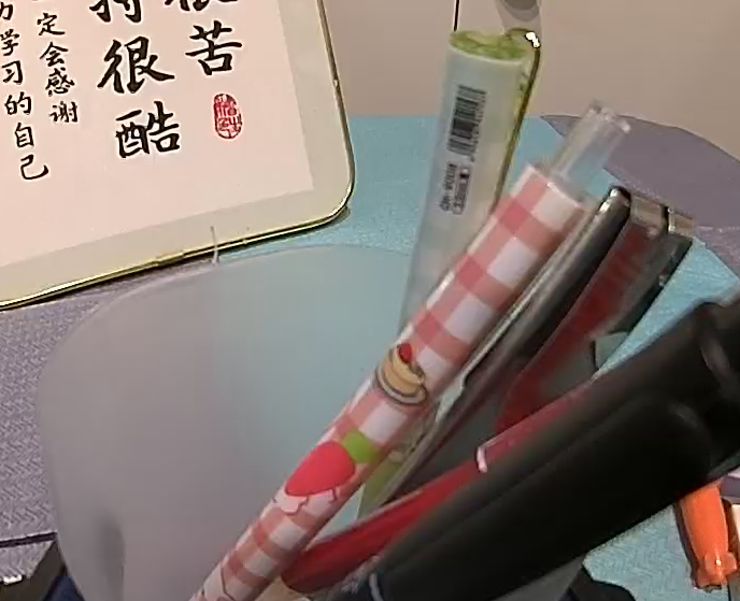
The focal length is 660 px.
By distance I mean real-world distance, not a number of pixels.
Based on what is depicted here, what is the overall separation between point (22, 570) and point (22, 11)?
0.219 meters

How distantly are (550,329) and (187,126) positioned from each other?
238 mm

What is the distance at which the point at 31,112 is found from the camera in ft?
0.786

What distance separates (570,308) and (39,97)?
0.247 metres

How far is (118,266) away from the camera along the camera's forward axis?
0.871ft

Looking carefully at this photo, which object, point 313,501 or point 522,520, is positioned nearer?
point 522,520

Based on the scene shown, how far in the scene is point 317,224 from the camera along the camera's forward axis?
312 millimetres

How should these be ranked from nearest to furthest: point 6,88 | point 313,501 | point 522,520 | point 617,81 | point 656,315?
1. point 522,520
2. point 313,501
3. point 6,88
4. point 656,315
5. point 617,81

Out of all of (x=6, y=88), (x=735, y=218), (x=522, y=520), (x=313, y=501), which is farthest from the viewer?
(x=735, y=218)

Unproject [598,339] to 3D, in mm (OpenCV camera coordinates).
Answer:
(26, 4, 72)

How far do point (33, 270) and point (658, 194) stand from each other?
35.7cm

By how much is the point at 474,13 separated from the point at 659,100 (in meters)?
0.260

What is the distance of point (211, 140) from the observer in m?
0.280

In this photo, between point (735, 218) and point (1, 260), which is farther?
point (735, 218)

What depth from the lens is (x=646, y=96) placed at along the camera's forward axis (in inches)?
27.51

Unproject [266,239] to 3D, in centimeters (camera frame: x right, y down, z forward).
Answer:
(-4.7, -2.8, 30.0)

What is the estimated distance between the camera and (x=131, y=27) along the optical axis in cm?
25.6

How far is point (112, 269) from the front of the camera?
264 mm

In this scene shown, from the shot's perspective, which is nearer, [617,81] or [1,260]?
[1,260]

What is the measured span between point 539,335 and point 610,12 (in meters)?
0.686

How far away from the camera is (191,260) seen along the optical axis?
28.6 centimetres

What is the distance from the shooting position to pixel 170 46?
0.265 m

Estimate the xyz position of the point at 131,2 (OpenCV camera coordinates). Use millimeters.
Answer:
(-101, -132, 254)
